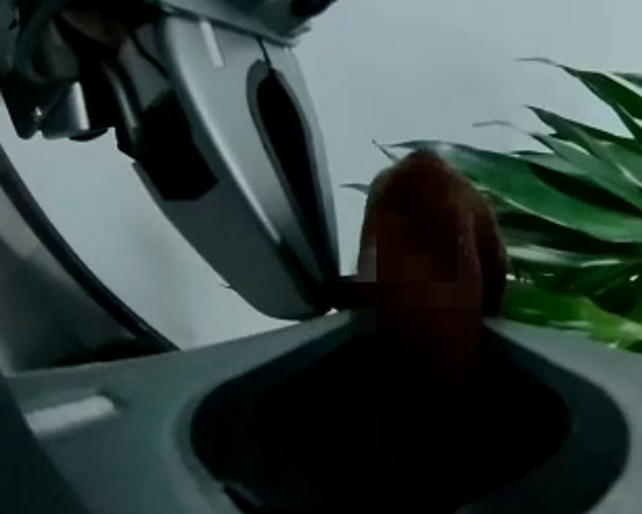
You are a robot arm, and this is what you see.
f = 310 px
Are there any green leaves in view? Yes, there are green leaves on the right side of the view.
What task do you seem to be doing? I seem to be handling a dark reddish-brown, rounded object with my gripper.
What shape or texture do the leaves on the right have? The leaves are long and narrow with pointed tips and a slightly glossy surface.
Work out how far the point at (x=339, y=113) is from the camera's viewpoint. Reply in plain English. The point at (x=339, y=113) has a depth from the camera of 428 mm.
